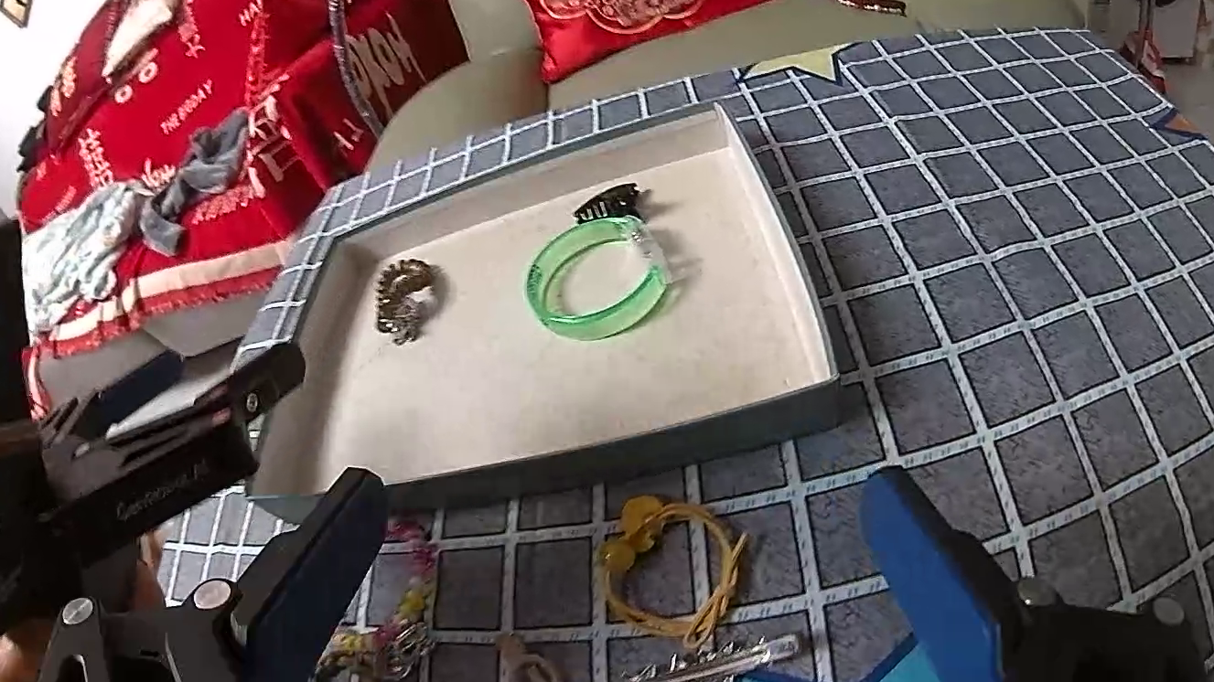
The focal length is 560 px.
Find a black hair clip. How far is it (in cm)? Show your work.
Location: (607, 204)
Endpoints: (580, 205), (639, 200)
Apparent size = √((639 − 580)² + (205 − 200)²) = 59 px
Physical size ≈ 3.4 cm
Distance from the camera = focal length × physical size / apparent size = 560 × 3.4 / 59 = 32.3 cm
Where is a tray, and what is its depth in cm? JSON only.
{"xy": [824, 399], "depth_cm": 19.0}
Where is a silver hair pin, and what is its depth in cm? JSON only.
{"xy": [710, 673], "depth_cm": 16.1}
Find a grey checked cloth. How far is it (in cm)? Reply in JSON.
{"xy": [1094, 284], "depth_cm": 19.9}
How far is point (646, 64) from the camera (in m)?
0.701
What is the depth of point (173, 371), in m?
0.219
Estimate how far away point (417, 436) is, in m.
0.270
